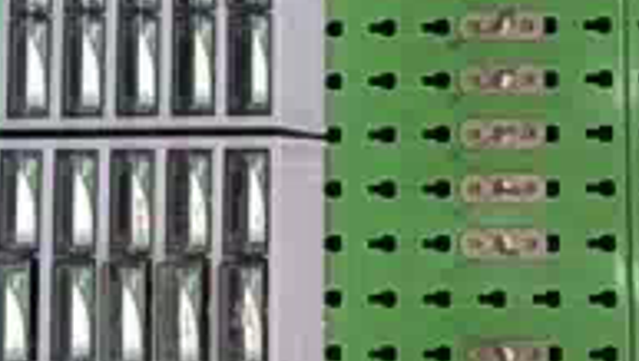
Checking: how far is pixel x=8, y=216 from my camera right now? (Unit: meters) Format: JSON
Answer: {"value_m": 0.563}
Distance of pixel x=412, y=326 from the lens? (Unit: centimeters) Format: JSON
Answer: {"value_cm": 65.8}
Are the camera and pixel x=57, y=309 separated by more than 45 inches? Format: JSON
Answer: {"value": false}
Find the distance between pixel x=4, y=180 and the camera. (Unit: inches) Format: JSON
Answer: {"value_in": 22.2}
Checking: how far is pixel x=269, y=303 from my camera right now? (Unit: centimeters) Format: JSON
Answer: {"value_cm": 52.4}
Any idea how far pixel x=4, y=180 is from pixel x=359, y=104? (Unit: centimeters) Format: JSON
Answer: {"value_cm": 28.9}
